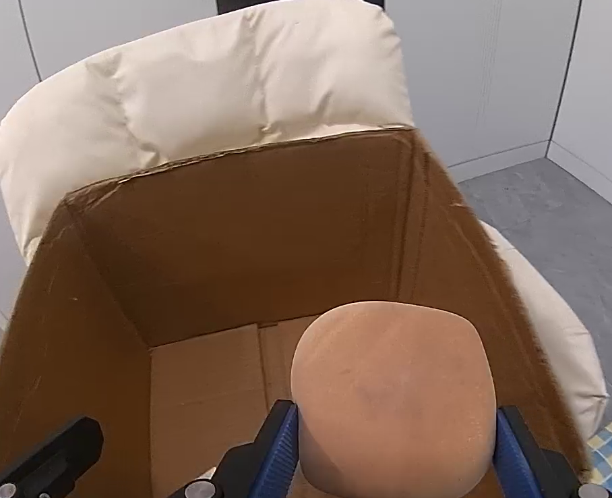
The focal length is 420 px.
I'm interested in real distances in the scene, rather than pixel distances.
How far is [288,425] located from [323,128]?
423 mm

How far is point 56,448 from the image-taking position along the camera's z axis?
0.338ft

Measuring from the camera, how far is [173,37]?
427 millimetres

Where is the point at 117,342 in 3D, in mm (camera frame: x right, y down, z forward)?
(-182, 81, 359)

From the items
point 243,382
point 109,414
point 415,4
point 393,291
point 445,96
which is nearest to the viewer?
point 109,414

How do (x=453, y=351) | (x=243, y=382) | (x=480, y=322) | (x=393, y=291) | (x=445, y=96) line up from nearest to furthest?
1. (x=453, y=351)
2. (x=480, y=322)
3. (x=243, y=382)
4. (x=393, y=291)
5. (x=445, y=96)

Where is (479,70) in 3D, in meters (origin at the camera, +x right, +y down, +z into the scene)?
(0.462, -0.524, 1.033)

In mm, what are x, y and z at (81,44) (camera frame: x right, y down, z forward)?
(-440, -390, 632)

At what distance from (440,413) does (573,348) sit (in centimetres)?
24.2

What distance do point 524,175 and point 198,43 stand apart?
4.063ft

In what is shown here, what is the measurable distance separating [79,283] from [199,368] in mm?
159

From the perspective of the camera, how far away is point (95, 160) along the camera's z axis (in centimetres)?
41.4

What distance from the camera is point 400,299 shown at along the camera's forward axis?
41.9 centimetres

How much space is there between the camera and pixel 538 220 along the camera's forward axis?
1.121m

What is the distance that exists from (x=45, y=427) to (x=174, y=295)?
18.9 cm

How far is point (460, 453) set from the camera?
9.1 cm

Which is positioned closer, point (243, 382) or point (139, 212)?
point (139, 212)

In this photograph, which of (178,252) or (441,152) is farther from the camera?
(441,152)

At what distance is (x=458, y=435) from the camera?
0.093m

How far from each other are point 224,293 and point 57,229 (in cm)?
17.3

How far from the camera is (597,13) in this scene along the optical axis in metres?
0.918

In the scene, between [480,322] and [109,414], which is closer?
[480,322]

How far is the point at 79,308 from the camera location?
0.302m
